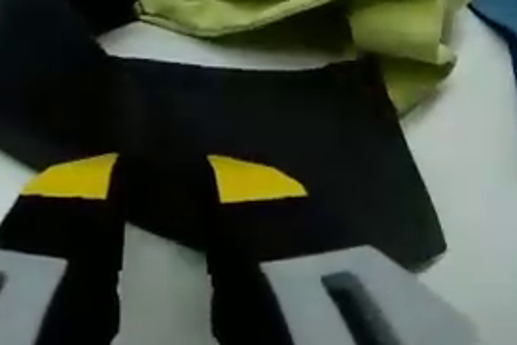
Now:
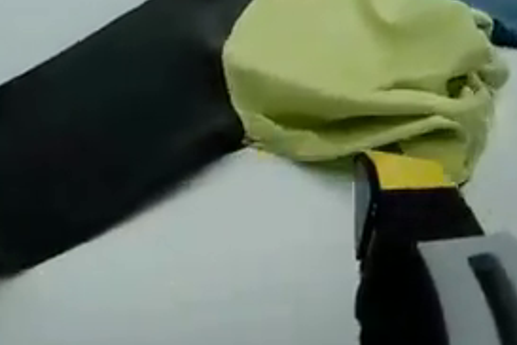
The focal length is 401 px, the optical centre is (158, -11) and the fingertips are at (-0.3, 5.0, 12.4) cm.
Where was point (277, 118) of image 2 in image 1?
out of view
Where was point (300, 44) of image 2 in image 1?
out of view
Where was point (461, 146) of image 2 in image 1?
[433, 3]
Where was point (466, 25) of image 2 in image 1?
out of view
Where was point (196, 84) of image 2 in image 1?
out of view
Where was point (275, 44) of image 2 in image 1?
out of view
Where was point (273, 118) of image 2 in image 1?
out of view
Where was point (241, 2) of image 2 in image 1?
out of view
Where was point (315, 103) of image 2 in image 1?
out of view
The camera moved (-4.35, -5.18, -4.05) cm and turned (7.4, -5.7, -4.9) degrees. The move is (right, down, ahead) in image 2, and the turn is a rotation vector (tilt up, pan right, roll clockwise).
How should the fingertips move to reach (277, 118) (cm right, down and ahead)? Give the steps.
Match in image 1: out of view, so can't triangulate
Depth by eye ~ 22.4 cm
Right of the camera ~ 7.1 cm
Down from the camera ~ 7.7 cm
From the fingertips = (right, down, depth) - fingertips = (7.1, 7.7, 22.4) - (-0.3, 5.0, 12.4) = (7.4, 2.7, 10.0) cm
Between the fingers? no
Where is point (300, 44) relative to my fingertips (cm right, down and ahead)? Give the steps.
Match in image 1: out of view, so can't triangulate
Depth by eye ~ 28.7 cm
Right of the camera ~ 10.7 cm
Down from the camera ~ 4.1 cm
From the fingertips = (right, down, depth) - fingertips = (10.7, 4.1, 28.7) - (-0.3, 5.0, 12.4) = (11.0, -0.9, 16.3) cm
Between the fingers? no
